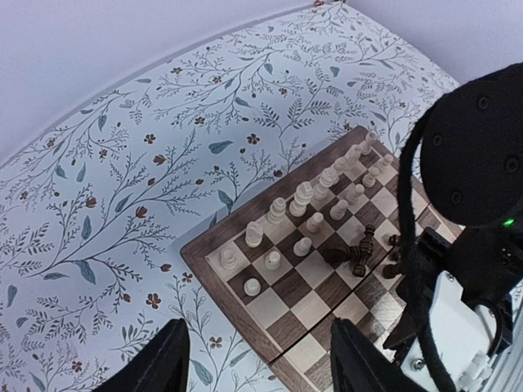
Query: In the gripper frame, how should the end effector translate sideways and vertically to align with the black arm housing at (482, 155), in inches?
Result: The alignment correction needed for the black arm housing at (482, 155) in the gripper frame is 3.2 in to the right and 2.6 in up.
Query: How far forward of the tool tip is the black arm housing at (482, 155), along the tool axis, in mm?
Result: Along the gripper's pointing direction, the black arm housing at (482, 155) lies ahead of the fingertips by 14 mm.
